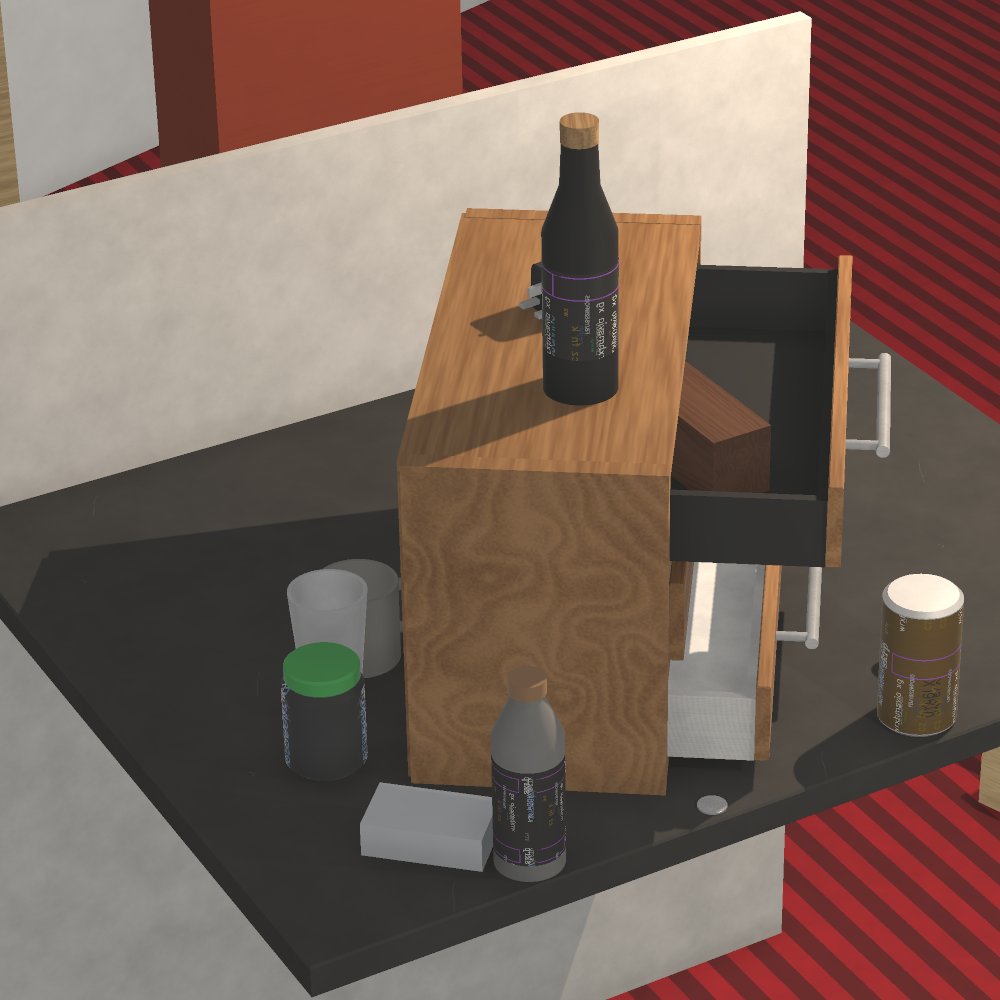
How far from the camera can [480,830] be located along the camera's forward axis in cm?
261.9

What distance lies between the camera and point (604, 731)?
268.0 cm

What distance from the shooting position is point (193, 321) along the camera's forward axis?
3.131 m

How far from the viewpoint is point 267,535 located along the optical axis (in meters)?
3.062

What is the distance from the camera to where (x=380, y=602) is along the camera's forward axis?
2828 millimetres

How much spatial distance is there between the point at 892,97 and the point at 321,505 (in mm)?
3059

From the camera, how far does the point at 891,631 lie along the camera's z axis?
272.9 cm

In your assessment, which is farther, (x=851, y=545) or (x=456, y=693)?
(x=851, y=545)

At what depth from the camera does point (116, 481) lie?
315.0 cm

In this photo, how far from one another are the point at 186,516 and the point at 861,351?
2.339 ft

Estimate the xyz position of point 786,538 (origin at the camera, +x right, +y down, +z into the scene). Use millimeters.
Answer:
(221, 30, 2605)

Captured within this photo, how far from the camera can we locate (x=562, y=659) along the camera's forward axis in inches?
104.31

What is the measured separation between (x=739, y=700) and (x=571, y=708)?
135mm

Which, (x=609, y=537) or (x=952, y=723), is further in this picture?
(x=952, y=723)

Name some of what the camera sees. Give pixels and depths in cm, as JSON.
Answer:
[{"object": "can", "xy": [920, 655], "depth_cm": 272.5}, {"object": "block", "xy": [428, 827], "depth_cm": 262.4}]

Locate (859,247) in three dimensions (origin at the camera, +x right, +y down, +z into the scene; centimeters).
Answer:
(58.1, -40.8, 544.8)

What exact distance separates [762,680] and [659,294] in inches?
13.76
